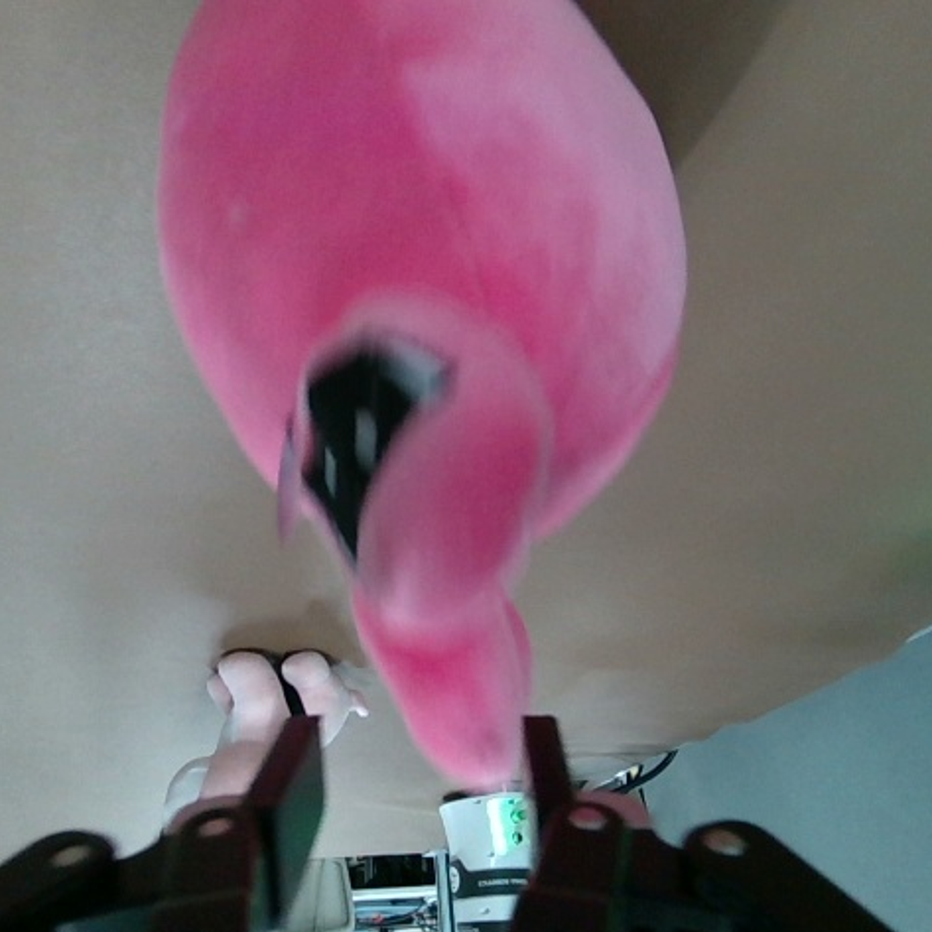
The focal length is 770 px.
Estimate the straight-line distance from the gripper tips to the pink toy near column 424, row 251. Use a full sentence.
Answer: Measured at the fingertips, my distance to the pink toy near column 424, row 251 is 4.2 in.
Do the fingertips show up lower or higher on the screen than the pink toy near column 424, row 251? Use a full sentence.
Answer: The fingertips are lower in the picture.
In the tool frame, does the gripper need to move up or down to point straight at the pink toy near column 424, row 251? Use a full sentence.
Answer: For pointing at the pink toy near column 424, row 251, the required vertical shift in the gripper's frame is up.
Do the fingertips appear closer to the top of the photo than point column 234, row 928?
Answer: Yes.
